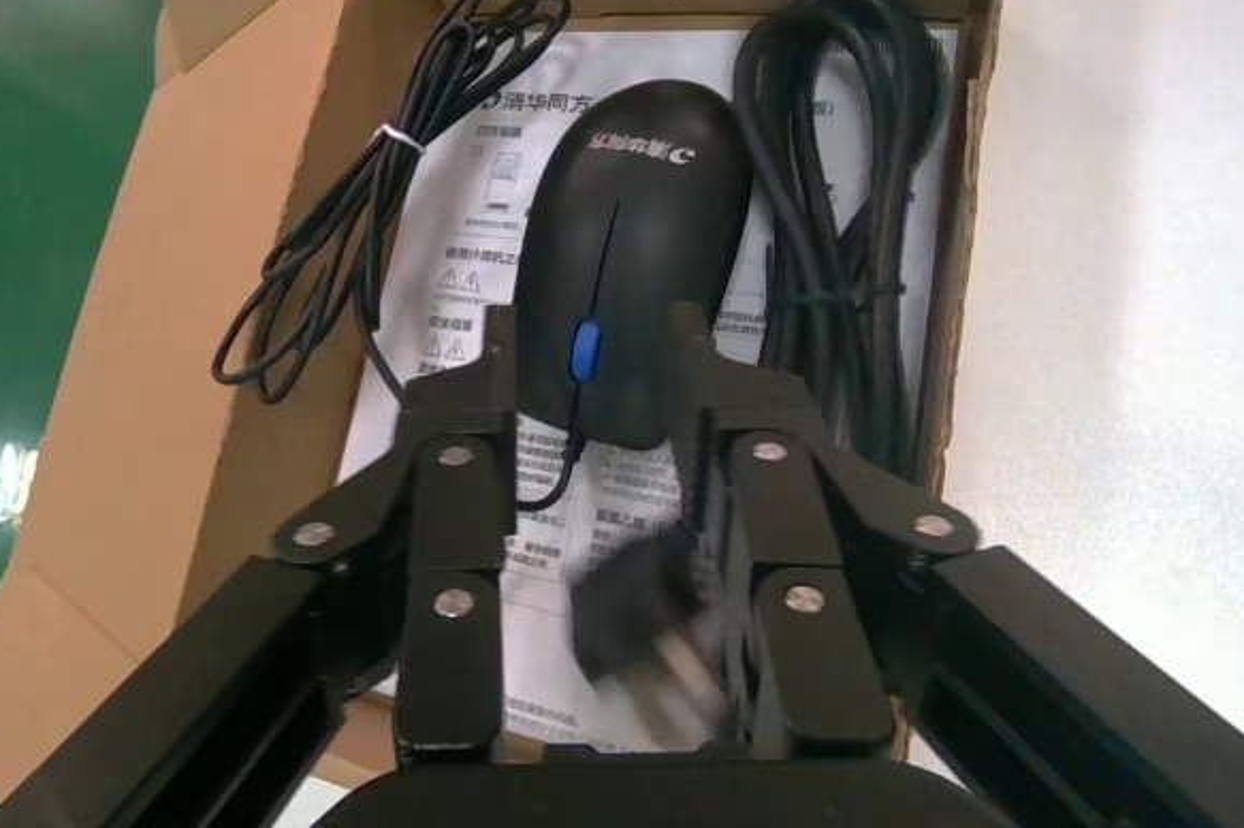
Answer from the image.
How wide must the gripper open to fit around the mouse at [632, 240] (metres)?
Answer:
Roughly 0.06 m.
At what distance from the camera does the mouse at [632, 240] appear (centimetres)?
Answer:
Roughly 26 cm.
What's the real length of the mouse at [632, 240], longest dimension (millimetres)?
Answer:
Roughly 108 mm.
